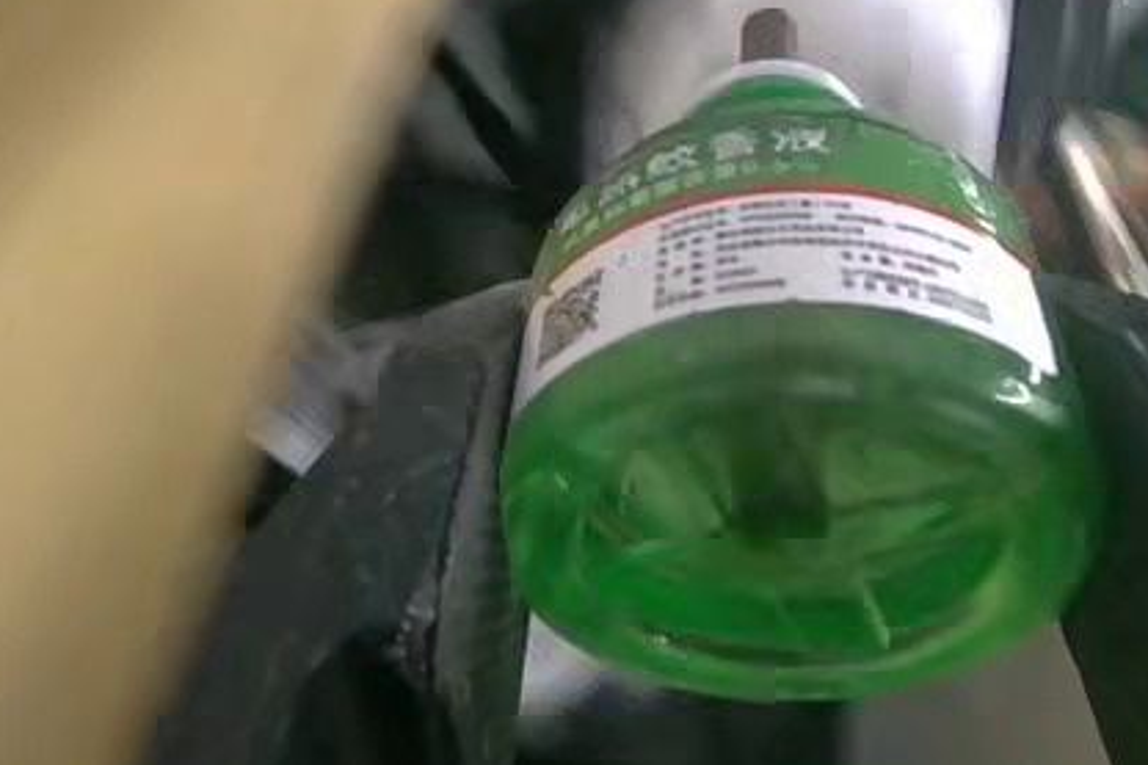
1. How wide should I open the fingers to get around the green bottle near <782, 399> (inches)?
About 1.8 inches.
